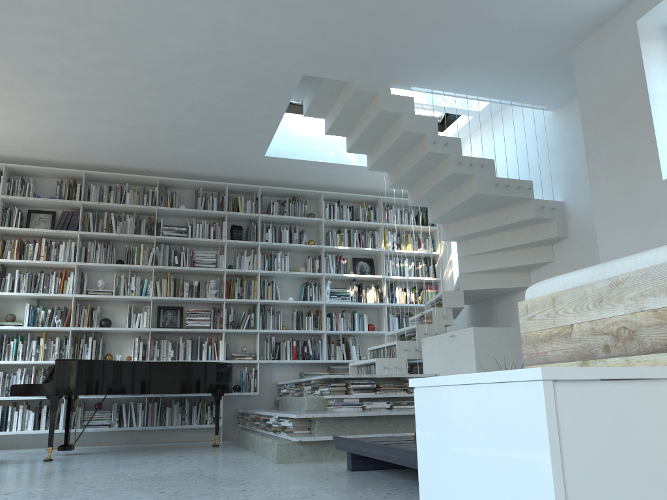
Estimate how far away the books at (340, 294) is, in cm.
762.0
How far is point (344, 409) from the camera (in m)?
5.037
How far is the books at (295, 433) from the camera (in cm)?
451.6
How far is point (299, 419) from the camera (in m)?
4.535
